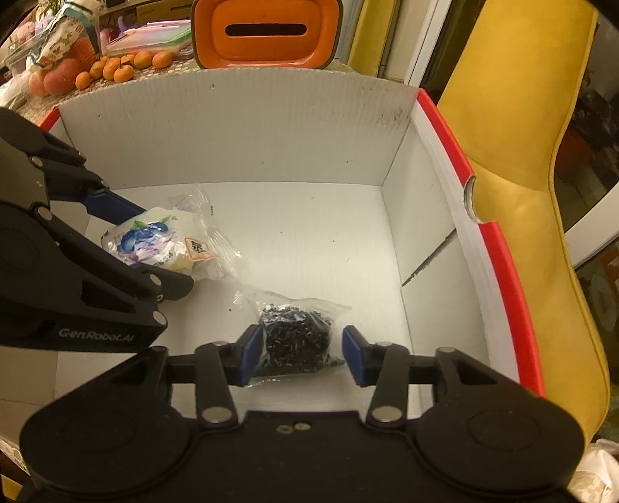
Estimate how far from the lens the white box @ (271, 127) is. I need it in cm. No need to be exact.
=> 19 centimetres
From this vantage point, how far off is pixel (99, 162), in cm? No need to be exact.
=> 19 centimetres
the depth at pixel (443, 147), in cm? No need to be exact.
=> 14 centimetres
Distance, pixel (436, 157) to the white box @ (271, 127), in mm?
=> 116 millimetres
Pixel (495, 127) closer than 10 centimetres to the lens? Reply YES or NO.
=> NO
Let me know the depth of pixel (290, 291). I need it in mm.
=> 200 millimetres
